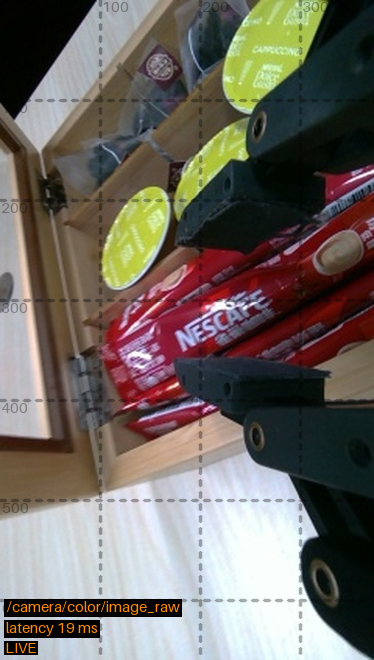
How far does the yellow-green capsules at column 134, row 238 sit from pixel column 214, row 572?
~185 millimetres.
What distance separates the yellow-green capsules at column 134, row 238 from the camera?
~160 millimetres.
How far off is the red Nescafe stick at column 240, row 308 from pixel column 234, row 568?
~151 millimetres.
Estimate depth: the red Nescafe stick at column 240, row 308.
~115 millimetres.
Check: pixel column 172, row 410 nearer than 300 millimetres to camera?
Yes.
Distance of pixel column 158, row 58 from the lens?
~188 millimetres.
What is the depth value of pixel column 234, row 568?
~181 millimetres.
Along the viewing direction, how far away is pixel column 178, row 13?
~181 millimetres.
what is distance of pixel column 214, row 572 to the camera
~187 millimetres.
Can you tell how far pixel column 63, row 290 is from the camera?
~183 millimetres.
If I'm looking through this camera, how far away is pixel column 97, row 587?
~235 millimetres.
